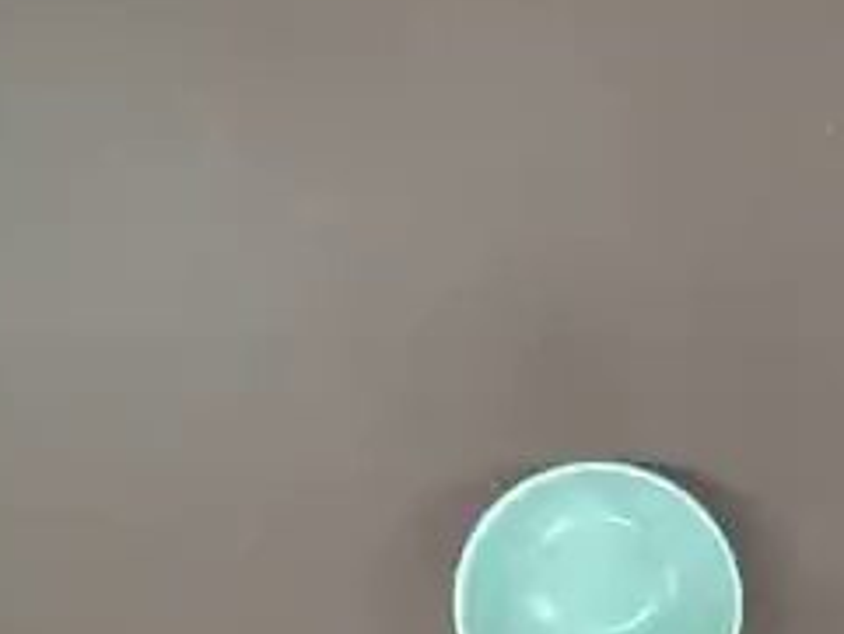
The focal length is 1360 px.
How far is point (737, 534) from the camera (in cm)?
61.9
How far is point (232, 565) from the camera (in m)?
0.631
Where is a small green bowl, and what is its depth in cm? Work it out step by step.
Pixel: (593, 597)
Endpoints: (453, 604), (740, 604)
Size in pixels = 740 - 453 = 287 px
Actual size ~ 12.4 cm
Distance = focal length * actual size / size in pixels = 1360 * 12.4 / 287 = 58.8 cm
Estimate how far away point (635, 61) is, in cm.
59.9
